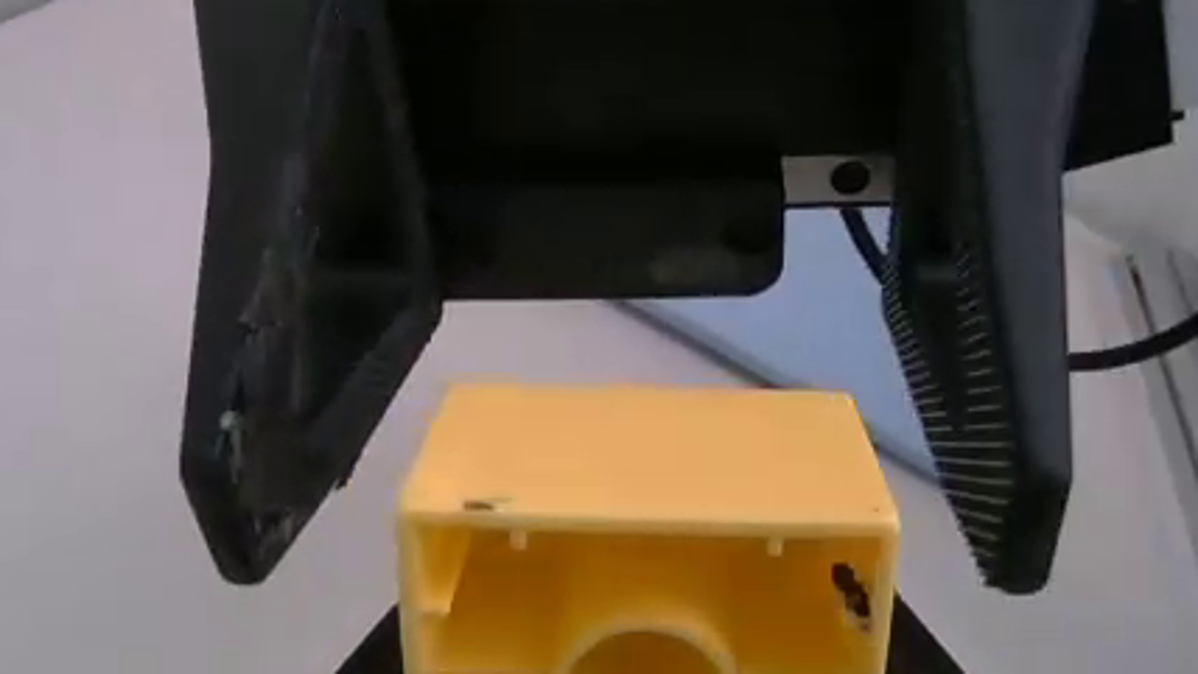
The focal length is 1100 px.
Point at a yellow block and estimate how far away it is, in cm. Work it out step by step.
Location: (650, 496)
Edges: (404, 648), (888, 648)
Apparent size = 888 - 404 = 484 px
Physical size ≈ 3.2 cm
Depth = focal length × physical size / apparent size = 1100 × 3.2 / 484 = 7.3 cm
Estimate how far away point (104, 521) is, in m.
0.34
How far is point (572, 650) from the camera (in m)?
0.07
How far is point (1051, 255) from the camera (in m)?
0.09
